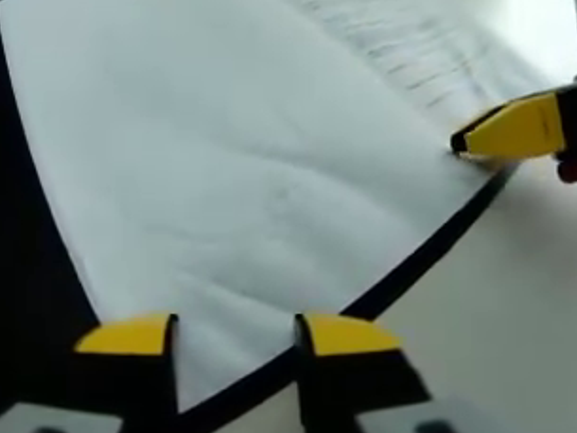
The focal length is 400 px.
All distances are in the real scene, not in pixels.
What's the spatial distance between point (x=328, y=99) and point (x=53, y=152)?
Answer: About 13.9 cm
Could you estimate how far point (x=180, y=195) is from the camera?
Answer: About 15.5 cm
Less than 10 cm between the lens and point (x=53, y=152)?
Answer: No
